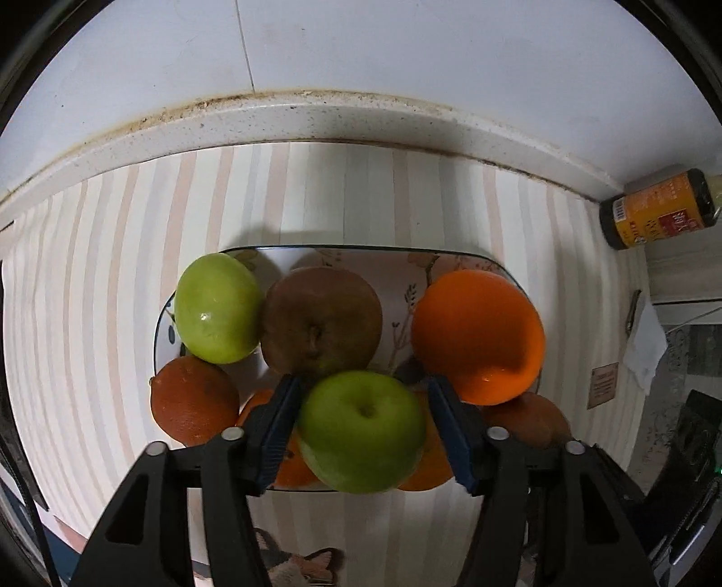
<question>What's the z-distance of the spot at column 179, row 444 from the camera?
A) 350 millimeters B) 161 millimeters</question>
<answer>B) 161 millimeters</answer>
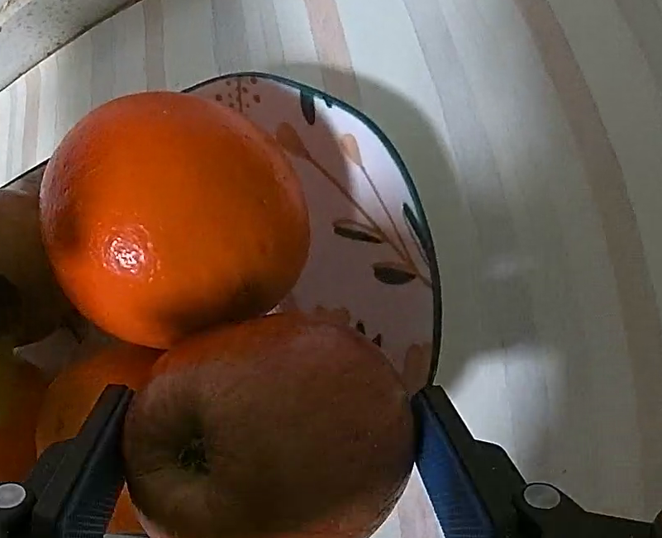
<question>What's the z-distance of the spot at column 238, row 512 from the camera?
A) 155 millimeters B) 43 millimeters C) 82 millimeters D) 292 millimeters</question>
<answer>C) 82 millimeters</answer>
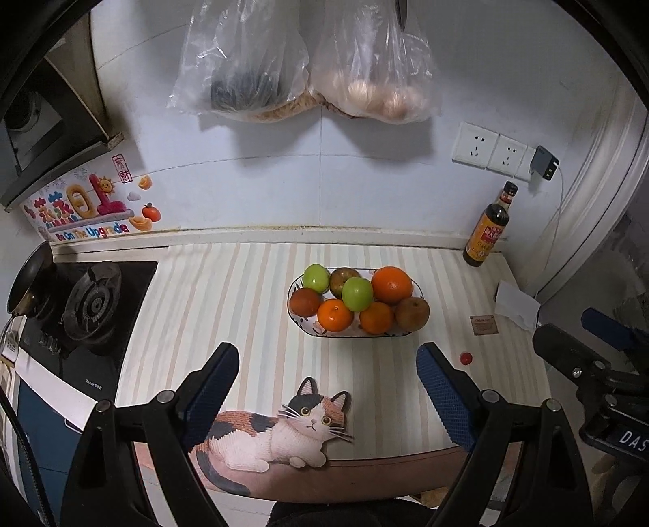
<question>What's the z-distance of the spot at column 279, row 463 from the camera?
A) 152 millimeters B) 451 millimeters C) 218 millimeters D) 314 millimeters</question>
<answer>D) 314 millimeters</answer>
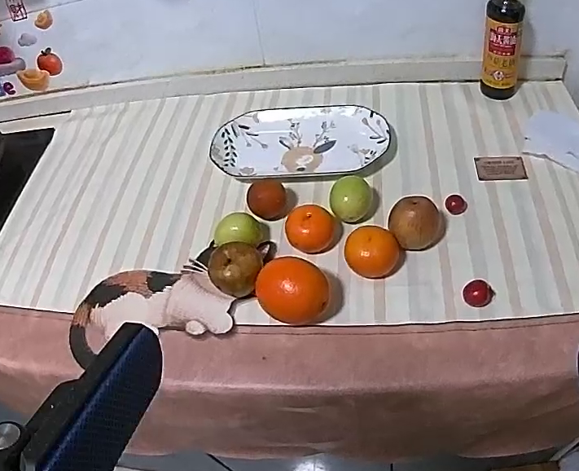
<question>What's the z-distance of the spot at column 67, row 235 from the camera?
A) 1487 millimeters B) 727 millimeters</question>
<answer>B) 727 millimeters</answer>
